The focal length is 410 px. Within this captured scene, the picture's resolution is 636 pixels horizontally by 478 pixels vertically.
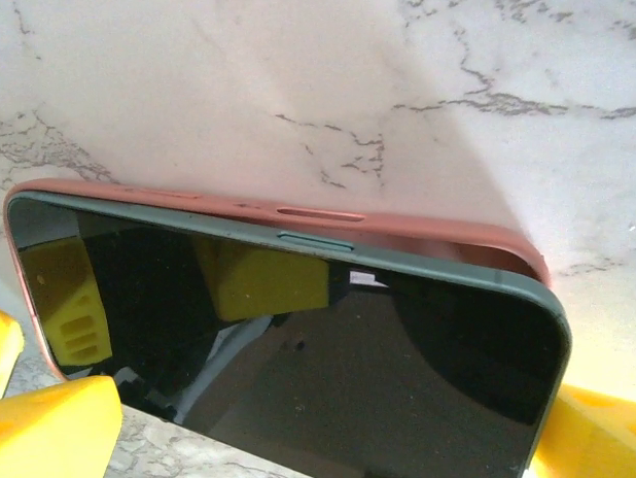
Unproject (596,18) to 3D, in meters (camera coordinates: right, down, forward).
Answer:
(0.051, -0.041, 0.074)

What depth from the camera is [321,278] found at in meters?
0.09

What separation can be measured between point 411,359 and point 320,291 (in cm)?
2.4

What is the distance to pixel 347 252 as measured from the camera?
0.271 ft

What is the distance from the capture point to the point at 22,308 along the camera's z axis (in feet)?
0.49

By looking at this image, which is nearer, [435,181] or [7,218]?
[435,181]

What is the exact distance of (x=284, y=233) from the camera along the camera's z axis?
0.09 metres

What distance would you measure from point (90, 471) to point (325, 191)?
0.262 ft

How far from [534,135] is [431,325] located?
0.147 feet

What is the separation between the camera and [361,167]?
96mm

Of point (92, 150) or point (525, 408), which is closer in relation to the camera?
point (525, 408)

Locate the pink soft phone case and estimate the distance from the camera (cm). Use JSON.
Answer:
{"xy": [431, 238], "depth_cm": 9.2}

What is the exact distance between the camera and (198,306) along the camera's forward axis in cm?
10.1

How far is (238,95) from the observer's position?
9.9cm

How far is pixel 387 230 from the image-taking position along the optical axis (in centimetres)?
9.4

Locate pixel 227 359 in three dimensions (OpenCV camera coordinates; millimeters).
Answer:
(-23, 31, 105)

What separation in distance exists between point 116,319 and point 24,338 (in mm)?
73
